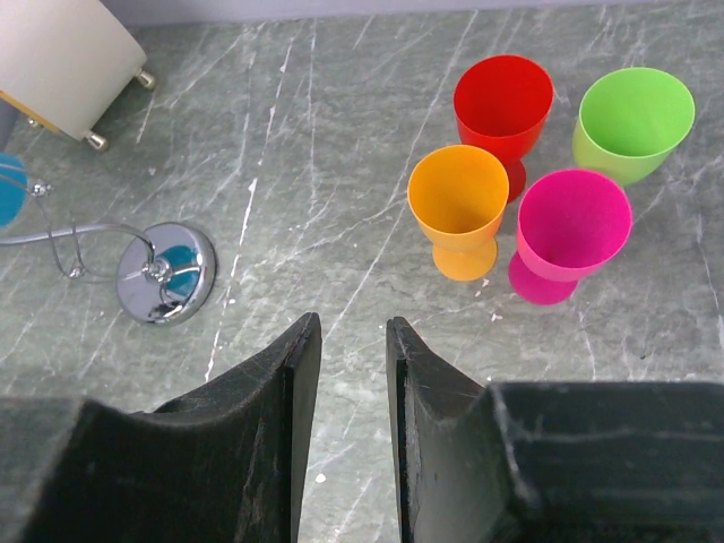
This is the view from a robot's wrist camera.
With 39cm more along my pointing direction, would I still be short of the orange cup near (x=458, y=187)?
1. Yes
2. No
2

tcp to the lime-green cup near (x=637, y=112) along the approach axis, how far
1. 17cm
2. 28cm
2

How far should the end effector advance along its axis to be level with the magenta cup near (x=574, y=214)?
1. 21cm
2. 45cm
1

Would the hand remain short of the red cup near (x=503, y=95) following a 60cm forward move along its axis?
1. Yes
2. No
2

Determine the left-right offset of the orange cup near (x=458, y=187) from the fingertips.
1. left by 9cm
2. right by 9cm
2

